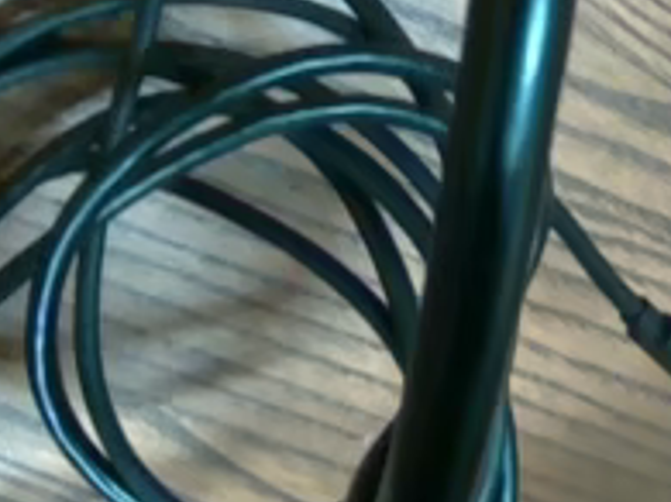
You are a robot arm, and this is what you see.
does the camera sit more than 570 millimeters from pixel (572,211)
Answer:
No.
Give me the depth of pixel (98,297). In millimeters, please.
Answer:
224 millimeters.
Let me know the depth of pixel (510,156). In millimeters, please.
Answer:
65 millimeters.
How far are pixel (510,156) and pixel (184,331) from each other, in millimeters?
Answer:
188 millimeters.
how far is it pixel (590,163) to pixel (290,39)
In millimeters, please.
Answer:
79 millimeters.
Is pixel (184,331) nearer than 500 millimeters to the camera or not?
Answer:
Yes.
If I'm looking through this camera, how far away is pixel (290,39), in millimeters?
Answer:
237 millimeters.
